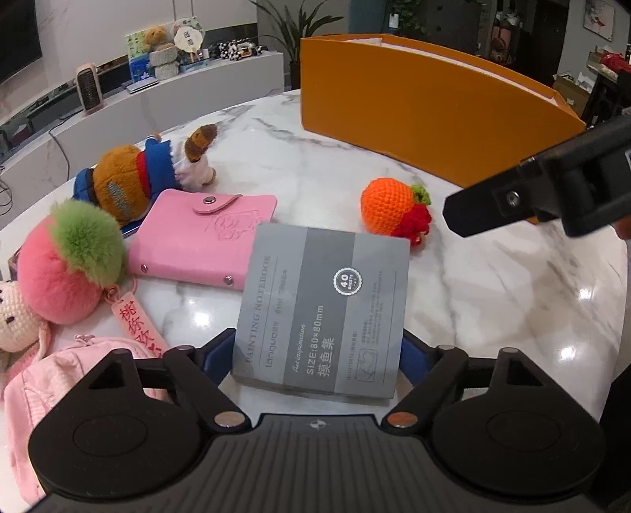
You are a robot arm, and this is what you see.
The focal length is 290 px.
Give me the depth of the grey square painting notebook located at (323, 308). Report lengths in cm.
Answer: 13.4
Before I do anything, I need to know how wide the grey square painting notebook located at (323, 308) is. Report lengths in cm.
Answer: 7.7
